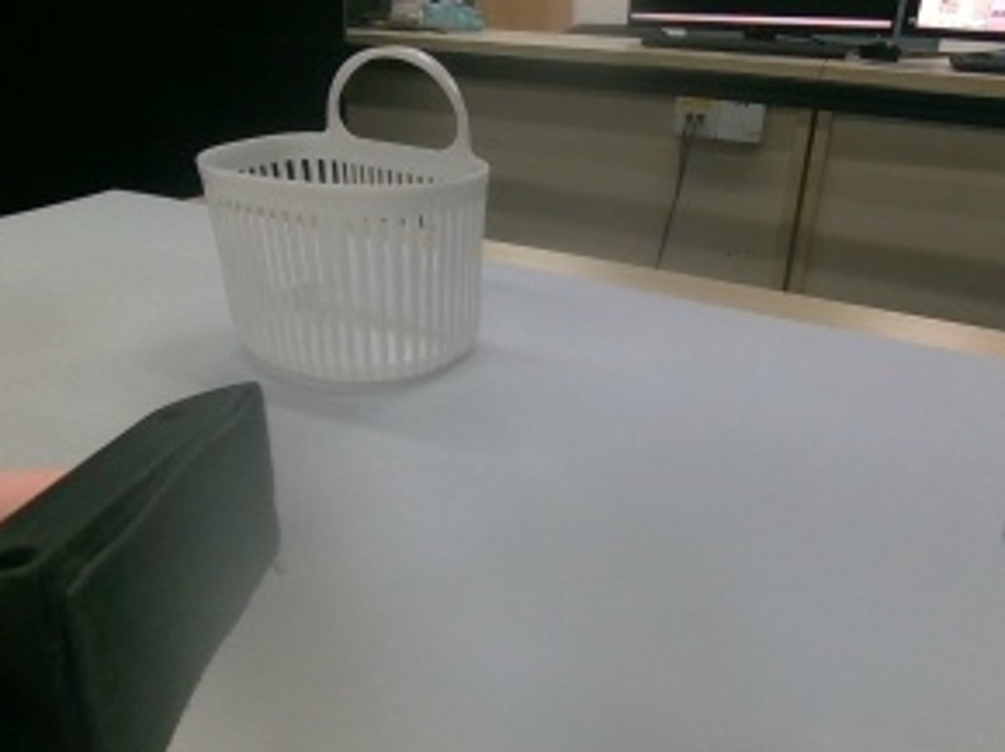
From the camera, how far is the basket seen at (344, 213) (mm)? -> roughly 307mm
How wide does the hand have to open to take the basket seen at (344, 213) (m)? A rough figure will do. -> roughly 0.12m
